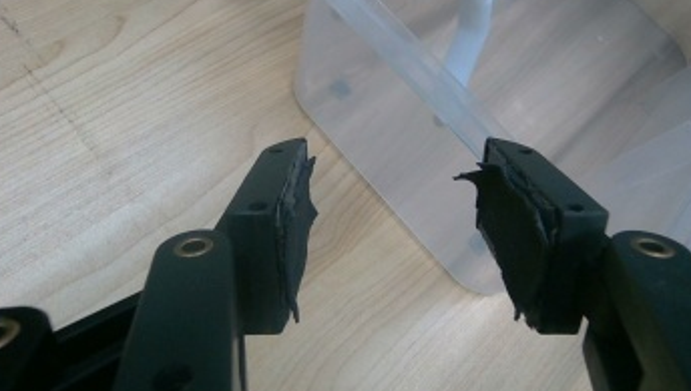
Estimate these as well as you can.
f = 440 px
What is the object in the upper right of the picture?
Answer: A clear plastic container
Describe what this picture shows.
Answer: Two black gripper fingers with ragged dark padding are open above a light wooden surface, with a translucent plastic box behind the right finger.
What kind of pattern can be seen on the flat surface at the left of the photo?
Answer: It has a pale wood-grain pattern with fine streaks.
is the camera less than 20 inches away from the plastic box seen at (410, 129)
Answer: Yes.
